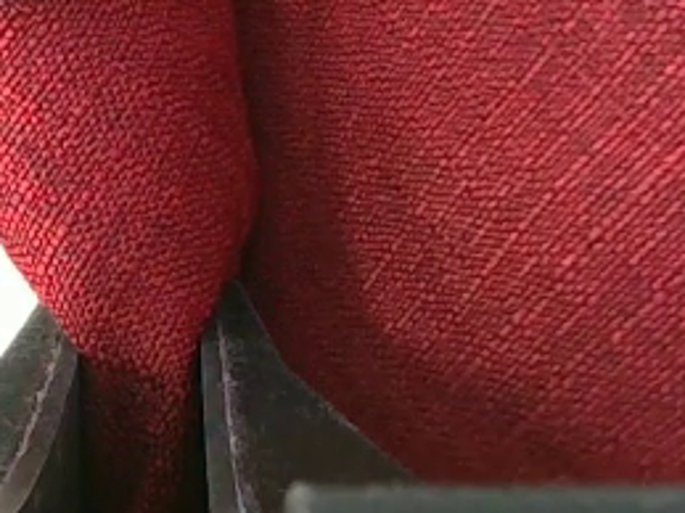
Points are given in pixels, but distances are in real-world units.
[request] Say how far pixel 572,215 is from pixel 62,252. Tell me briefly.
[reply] Roughly 5.4 centimetres.
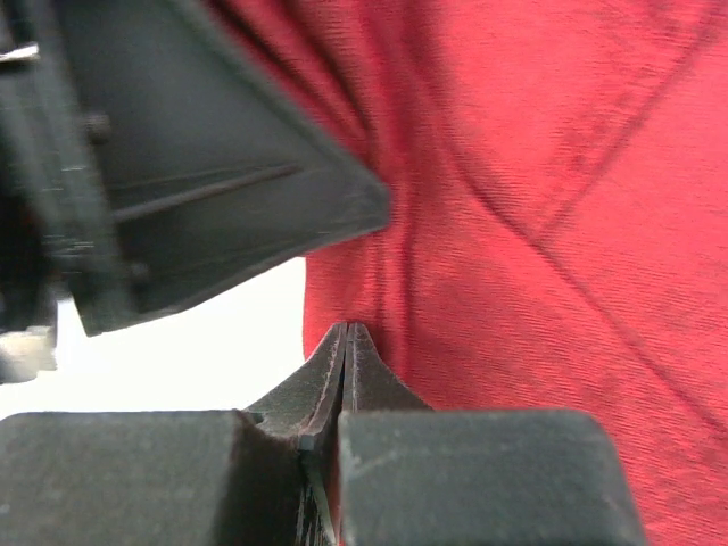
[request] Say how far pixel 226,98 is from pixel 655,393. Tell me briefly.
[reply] Roughly 13.7 centimetres.
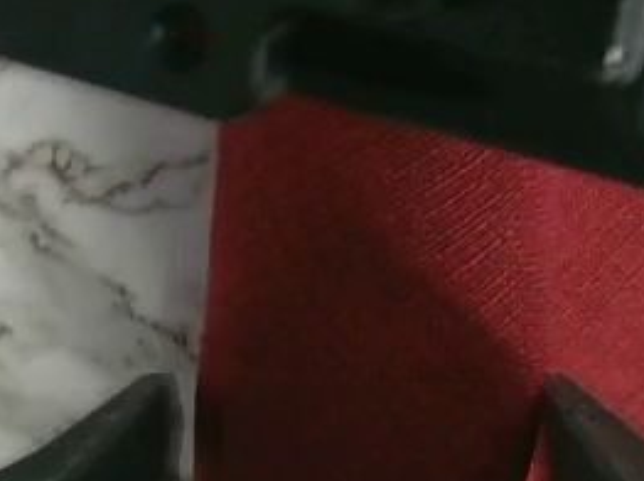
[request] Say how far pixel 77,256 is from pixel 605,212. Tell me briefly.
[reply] Roughly 9.1 centimetres.
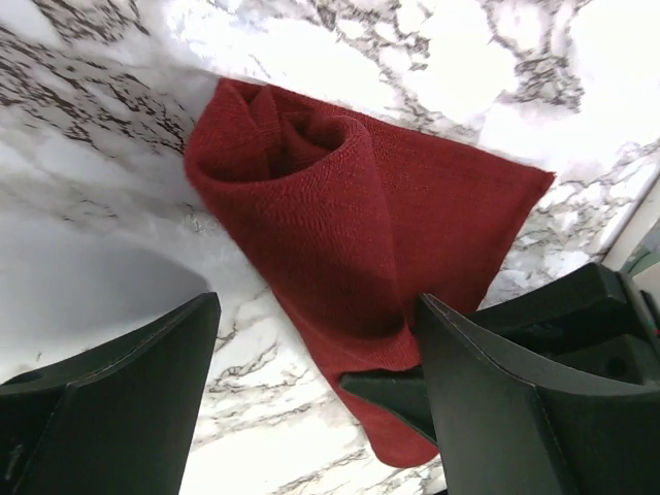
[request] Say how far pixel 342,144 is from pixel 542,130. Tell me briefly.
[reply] Roughly 14.7 centimetres.
